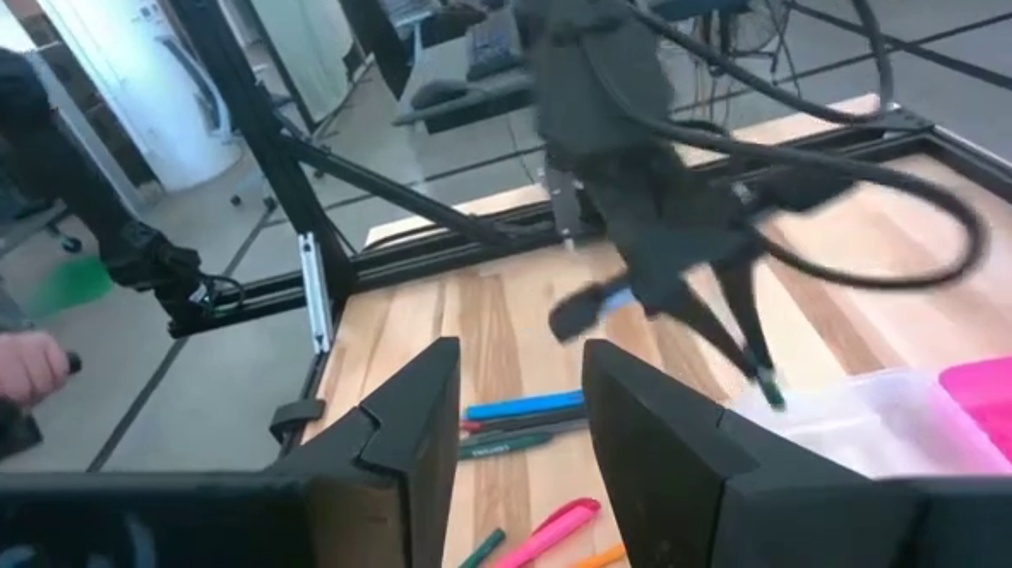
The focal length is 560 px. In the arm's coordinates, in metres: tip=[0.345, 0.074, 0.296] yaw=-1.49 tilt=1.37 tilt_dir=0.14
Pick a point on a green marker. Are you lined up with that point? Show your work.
Green marker: at (494, 541)
Where the gripper would land, going straight down: below the image
Error right in the image ≈ -0.081 m
Error up in the image ≈ 0.154 m
Image right, in the arm's axes = (cos(yaw), sin(yaw)) = (cos(-1.49), sin(-1.49)) = (0.081, -0.997)
Image up, in the arm's axes = (-sin(yaw), cos(yaw)) = (0.997, 0.081)
Move = error right * image right + error up * image up = -0.081 * (0.081, -0.997) + 0.154 * (0.997, 0.081) = (0.147, 0.093) m
Goal = tip + move = (0.345, 0.074) + (0.147, 0.093) = (0.492, 0.167) m
Distance to move = sqrt(0.147^2 + 0.093^2) = 0.174 m
Lined up (within 0.02 m)? 0.174 >= 0.02, so no
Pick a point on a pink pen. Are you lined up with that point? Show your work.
Pink pen: at (577, 510)
Where the gripper would land, going straight down: below the image
Error right in the image ≈ -0.015 m
Error up in the image ≈ 0.163 m
Image right, in the arm's axes = (cos(yaw), sin(yaw)) = (cos(-1.49), sin(-1.49)) = (0.081, -0.997)
Image up, in the arm's axes = (-sin(yaw), cos(yaw)) = (0.997, 0.081)
Move = error right * image right + error up * image up = -0.015 * (0.081, -0.997) + 0.163 * (0.997, 0.081) = (0.161, 0.028) m
Goal = tip + move = (0.345, 0.074) + (0.161, 0.028) = (0.506, 0.102) m
Distance to move = sqrt(0.161^2 + 0.028^2) = 0.163 m
Lined up (within 0.02 m)? 0.163 >= 0.02, so no
